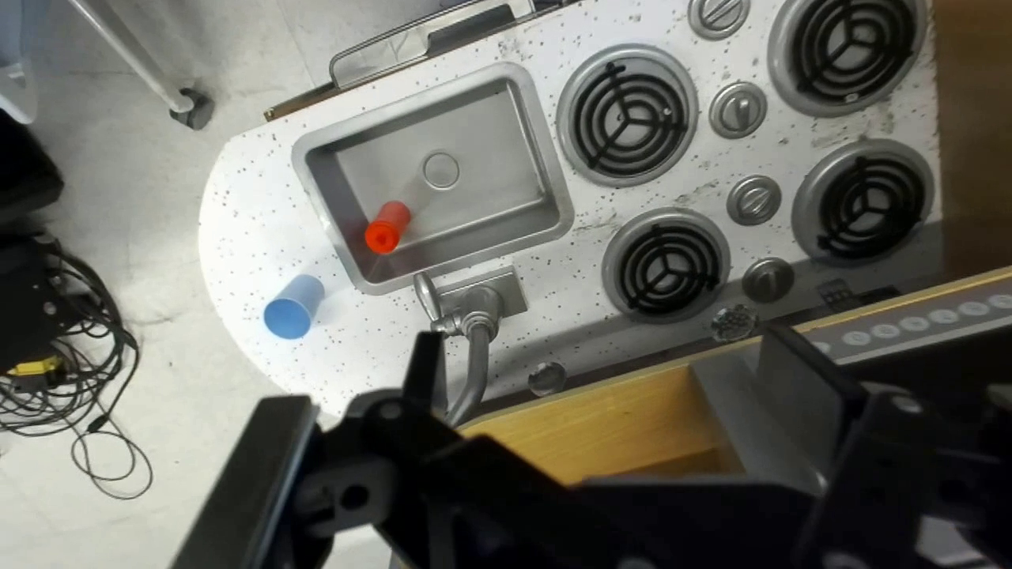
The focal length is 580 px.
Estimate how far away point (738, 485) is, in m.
0.096
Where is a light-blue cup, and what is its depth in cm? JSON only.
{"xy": [289, 310], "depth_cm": 55.6}
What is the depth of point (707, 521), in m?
0.087
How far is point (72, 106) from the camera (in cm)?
108.9
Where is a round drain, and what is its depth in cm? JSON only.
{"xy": [440, 168], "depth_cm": 64.2}
